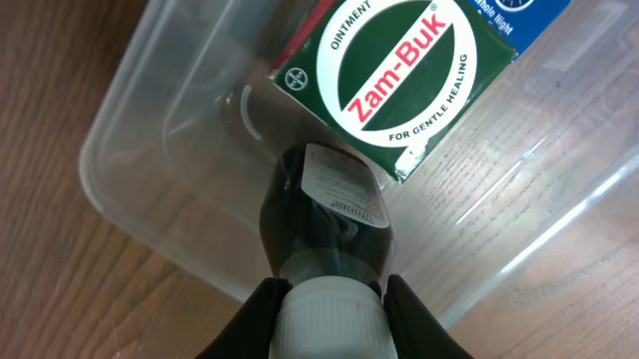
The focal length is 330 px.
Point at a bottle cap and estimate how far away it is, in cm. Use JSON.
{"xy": [331, 324], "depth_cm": 7.2}
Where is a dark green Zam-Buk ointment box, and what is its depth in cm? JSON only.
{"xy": [395, 63], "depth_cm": 11.1}
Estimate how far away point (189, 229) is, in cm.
21.7
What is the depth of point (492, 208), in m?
0.207
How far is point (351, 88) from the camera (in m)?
0.115
